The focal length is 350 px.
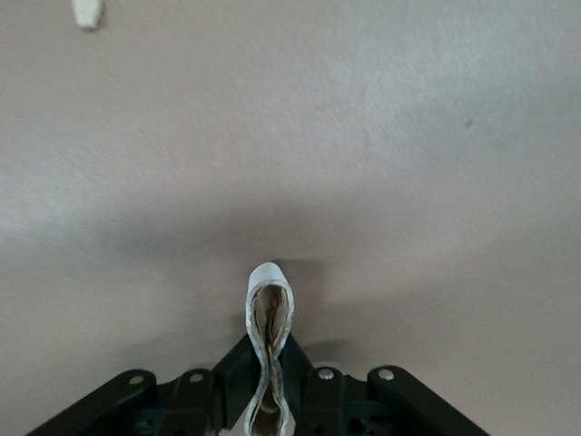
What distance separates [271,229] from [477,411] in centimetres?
12.3

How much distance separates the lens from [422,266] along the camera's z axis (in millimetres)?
147

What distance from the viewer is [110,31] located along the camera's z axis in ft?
0.44

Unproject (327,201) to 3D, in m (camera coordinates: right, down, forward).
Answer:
(0.014, -0.007, 0.143)

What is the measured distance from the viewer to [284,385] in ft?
0.38

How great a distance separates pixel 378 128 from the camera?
13.8cm

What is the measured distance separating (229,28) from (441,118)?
8.9 cm

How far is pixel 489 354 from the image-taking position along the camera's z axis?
0.499ft

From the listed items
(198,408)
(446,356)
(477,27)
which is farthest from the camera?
(446,356)

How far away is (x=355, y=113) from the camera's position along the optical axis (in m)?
0.14

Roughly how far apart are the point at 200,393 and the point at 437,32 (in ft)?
0.49

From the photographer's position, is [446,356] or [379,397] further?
[446,356]

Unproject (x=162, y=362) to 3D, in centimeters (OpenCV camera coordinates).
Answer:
(-5.8, 6.4, 15.5)

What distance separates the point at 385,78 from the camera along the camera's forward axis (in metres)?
0.14

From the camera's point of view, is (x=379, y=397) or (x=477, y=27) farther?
(x=477, y=27)

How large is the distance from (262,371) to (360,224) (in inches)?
2.69

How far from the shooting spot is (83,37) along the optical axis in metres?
0.14

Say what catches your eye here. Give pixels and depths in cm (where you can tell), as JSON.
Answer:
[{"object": "brown table cover", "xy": [364, 135], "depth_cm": 13.9}, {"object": "small white scrap", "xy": [88, 12]}]
